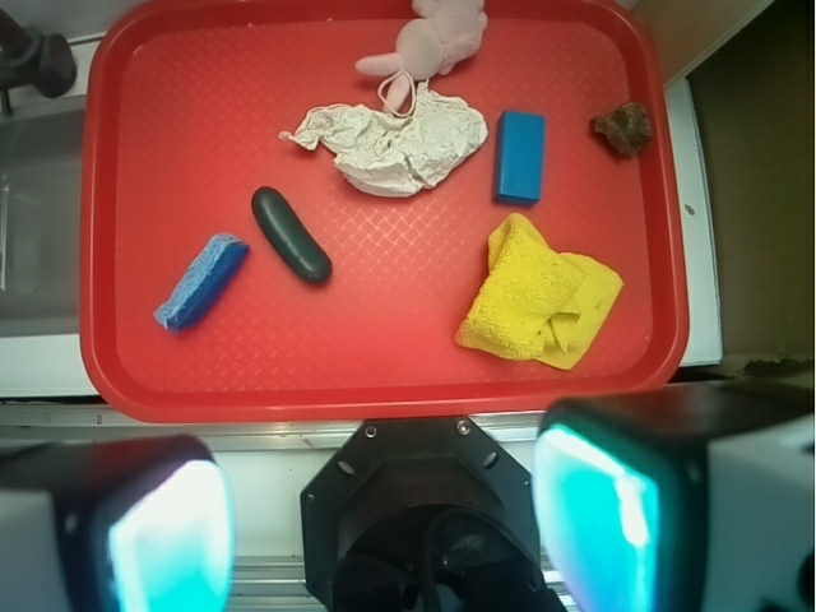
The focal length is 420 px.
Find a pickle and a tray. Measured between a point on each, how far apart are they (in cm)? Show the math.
Pickle: at (291, 233), depth ≈ 27.3 cm
Tray: at (383, 370), depth ≈ 28.6 cm
Offset across the image ≈ 10.8 cm
Depth offset = 28.6 − 27.3 = 1.3 cm
Distance = √(offset across the image² + depth offset²) = √(10.8² + 1.3²) = 10.9 cm
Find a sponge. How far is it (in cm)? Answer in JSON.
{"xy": [202, 281], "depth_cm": 26.0}
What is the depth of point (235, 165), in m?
0.294
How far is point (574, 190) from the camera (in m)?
0.300
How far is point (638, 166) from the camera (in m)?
0.303
